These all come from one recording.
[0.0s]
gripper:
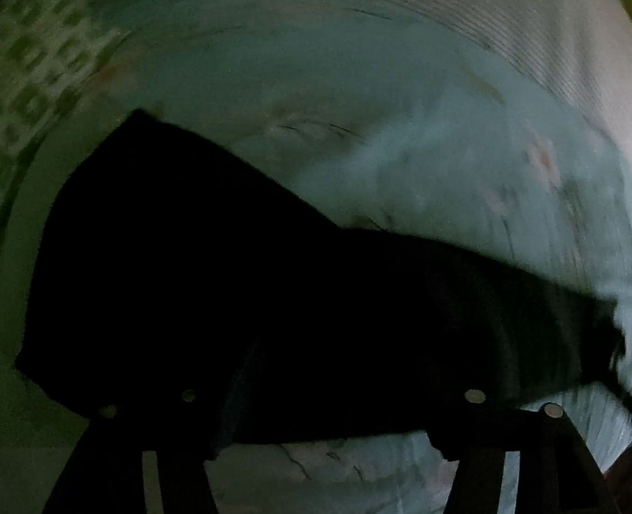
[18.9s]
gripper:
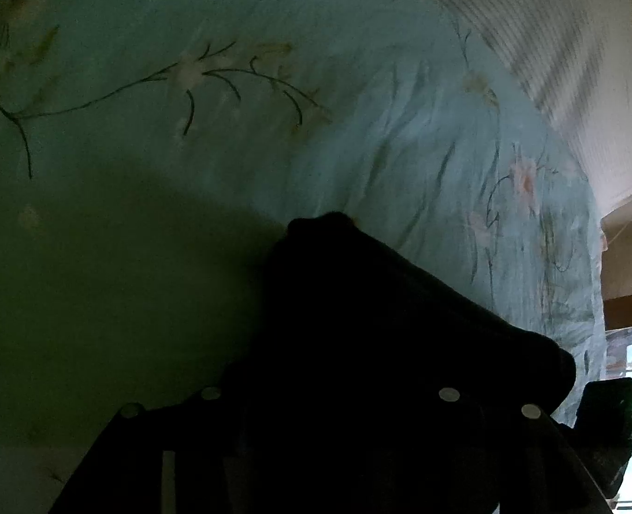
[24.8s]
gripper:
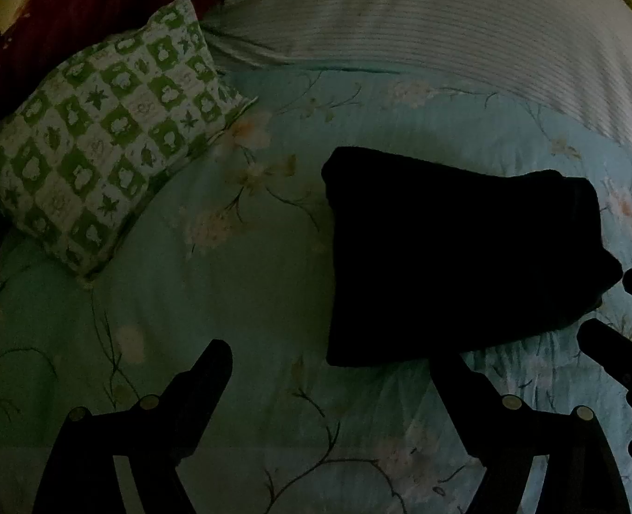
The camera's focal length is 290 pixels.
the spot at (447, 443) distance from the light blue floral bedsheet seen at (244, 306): 18.5 centimeters.
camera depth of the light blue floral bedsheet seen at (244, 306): 22.3 centimeters.
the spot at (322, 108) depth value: 34.0 centimeters.
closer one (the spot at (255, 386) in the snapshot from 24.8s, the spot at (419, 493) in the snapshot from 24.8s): The spot at (419, 493) in the snapshot from 24.8s.
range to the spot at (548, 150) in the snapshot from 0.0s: 32.1 centimeters.
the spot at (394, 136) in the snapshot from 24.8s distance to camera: 30.2 centimeters.
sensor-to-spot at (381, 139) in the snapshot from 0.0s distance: 24.6 centimeters.
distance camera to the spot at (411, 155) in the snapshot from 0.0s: 25.2 centimeters.
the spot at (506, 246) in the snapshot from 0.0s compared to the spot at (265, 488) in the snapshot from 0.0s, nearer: The spot at (265, 488) in the snapshot from 0.0s.
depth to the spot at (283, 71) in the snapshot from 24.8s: 40.0 centimeters.
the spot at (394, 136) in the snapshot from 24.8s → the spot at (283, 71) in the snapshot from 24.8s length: 24.1 centimeters.
